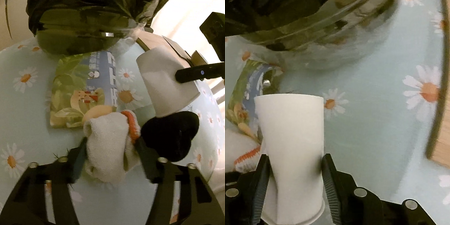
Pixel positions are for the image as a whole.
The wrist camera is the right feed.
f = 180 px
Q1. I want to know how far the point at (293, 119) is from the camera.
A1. 4.1 in.

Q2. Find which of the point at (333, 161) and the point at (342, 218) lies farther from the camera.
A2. The point at (333, 161).

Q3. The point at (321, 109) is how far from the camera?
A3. 4.8 in.

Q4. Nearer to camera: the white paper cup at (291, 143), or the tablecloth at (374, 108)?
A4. The white paper cup.

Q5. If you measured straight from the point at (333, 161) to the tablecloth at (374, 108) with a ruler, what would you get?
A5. 2.8 in.

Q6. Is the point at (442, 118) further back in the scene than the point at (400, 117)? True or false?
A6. False.

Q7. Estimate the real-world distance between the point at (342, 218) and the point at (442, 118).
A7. 5.2 in.

